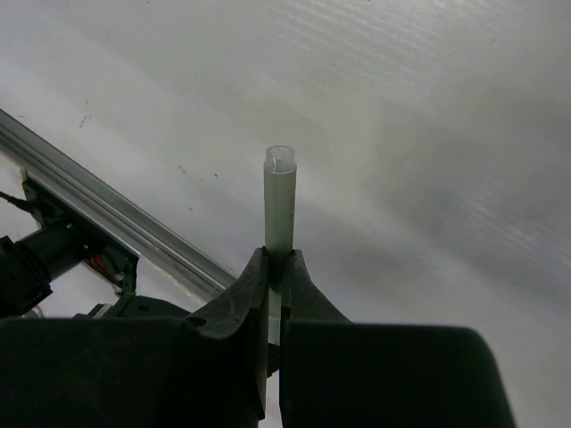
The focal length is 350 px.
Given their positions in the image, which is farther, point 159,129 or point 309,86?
point 159,129

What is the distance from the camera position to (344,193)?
0.775ft

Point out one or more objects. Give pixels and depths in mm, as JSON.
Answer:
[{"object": "pale grey pen", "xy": [278, 201], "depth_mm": 123}]

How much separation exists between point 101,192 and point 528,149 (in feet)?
1.326

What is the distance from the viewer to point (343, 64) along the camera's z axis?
195 mm

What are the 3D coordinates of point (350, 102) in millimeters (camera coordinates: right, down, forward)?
(33, -64, 203)

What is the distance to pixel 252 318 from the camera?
78 millimetres

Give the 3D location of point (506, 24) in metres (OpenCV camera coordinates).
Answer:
(0.094, -0.082, 0.152)

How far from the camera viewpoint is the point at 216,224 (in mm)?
320

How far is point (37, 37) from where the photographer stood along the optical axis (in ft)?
1.028

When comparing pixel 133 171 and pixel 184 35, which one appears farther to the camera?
pixel 133 171

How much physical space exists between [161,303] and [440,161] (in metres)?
0.170

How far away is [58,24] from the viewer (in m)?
0.292

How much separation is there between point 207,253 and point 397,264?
0.191 metres

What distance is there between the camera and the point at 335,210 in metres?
0.247

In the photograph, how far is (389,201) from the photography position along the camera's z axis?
223 millimetres

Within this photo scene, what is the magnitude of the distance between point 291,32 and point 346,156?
0.261 feet

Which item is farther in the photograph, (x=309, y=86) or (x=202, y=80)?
(x=202, y=80)
